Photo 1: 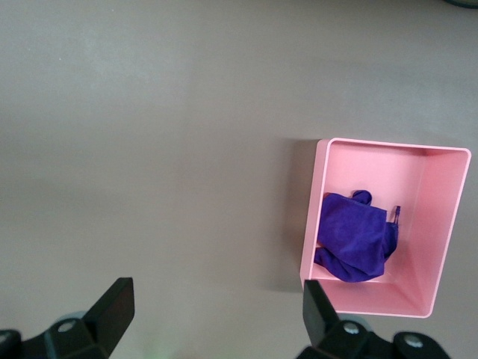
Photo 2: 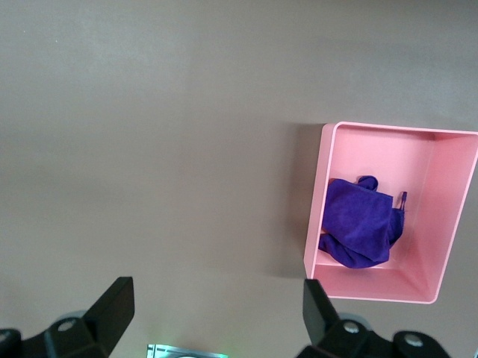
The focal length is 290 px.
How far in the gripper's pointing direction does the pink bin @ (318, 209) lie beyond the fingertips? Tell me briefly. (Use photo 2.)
Close to 366 millimetres.
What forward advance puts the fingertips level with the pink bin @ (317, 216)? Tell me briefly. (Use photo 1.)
351 millimetres forward.
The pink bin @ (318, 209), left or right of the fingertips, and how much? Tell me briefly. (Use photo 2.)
Best guess: 157 millimetres to the right.
